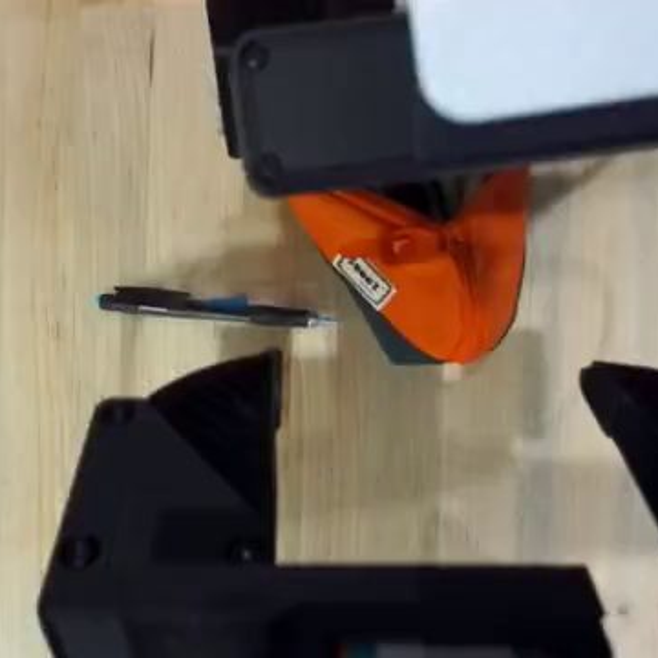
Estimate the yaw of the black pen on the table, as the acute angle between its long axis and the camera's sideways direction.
5 deg
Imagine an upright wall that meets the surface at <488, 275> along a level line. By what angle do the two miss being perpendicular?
43 deg
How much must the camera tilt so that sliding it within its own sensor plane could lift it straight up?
89 deg
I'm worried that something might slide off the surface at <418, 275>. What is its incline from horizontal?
52 deg
